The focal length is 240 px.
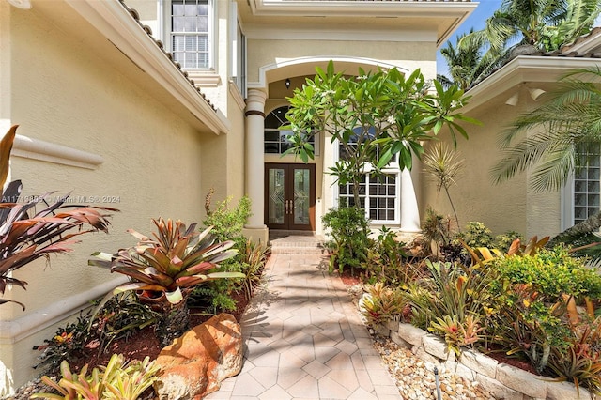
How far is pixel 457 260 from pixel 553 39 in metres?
11.1

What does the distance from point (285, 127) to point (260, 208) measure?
3058 mm

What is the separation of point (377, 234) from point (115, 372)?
7654mm

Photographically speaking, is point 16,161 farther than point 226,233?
No

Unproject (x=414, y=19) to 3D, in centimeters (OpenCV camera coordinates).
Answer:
(350, -555, 730)

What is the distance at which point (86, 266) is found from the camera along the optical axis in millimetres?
2812

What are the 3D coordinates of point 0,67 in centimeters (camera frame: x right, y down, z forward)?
(-262, -116, 208)

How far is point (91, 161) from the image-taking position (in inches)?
112

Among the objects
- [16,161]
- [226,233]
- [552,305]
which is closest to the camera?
[16,161]

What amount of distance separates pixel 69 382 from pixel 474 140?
28.0 ft

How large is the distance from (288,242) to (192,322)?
186 inches

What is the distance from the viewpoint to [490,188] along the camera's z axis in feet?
19.5

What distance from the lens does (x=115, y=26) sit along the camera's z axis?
2549 mm

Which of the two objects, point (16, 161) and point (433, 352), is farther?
point (433, 352)

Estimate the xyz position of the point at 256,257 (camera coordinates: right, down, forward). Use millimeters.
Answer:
(-957, 1266, 5219)

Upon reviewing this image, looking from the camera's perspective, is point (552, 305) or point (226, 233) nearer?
point (552, 305)

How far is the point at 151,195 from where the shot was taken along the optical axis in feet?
13.2

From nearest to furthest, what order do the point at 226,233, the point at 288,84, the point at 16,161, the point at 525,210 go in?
the point at 16,161 < the point at 226,233 < the point at 525,210 < the point at 288,84

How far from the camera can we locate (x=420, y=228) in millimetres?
8164

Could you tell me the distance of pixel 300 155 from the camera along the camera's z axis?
16.8 feet

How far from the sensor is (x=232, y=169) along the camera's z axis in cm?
648

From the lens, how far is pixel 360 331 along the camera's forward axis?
3.41 metres

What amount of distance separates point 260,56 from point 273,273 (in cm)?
648
